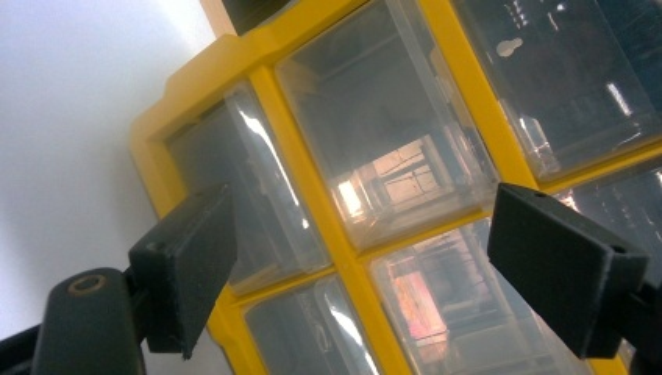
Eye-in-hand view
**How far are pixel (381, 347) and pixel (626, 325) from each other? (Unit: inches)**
5.5

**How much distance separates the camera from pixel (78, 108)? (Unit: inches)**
8.4

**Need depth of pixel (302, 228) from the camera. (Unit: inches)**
7.5

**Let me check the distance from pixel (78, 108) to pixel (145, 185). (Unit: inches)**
2.5

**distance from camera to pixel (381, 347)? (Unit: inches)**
7.4

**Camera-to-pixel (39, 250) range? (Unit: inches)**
6.6

